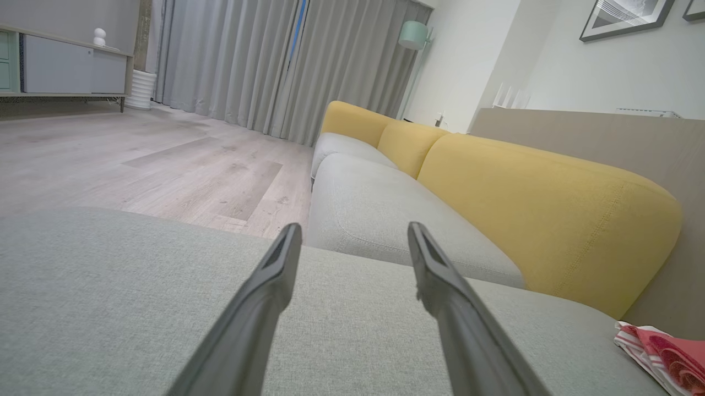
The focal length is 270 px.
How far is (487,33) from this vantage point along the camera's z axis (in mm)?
1889

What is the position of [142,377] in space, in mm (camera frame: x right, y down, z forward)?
(-140, 113, 173)

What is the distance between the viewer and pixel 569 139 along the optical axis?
3.582 feet

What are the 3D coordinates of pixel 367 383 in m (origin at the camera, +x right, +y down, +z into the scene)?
(0.012, 0.143, 0.218)

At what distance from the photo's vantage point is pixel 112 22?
2.227 m

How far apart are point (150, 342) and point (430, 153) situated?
1.608 m

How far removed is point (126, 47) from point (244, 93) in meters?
1.169

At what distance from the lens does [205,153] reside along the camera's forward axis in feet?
6.313

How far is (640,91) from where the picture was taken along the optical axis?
1.085 m

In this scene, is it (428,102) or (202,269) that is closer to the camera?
(202,269)

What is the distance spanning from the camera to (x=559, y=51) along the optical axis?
1559mm

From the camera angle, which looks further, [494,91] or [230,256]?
[494,91]

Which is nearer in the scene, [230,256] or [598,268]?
[230,256]

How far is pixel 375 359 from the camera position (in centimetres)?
24.3

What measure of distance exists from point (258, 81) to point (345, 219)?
10.560 ft

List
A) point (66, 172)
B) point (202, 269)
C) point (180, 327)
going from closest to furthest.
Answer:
point (180, 327) < point (202, 269) < point (66, 172)

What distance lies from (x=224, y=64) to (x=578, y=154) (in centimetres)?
352.4

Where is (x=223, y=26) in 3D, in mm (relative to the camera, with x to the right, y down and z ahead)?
(-1462, -2100, 2999)

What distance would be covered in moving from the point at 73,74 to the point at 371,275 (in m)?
2.438

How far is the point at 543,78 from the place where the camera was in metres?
1.643

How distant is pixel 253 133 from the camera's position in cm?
318.0

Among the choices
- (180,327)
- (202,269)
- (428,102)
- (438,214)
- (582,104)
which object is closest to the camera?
(180,327)

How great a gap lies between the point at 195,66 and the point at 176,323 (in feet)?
12.400
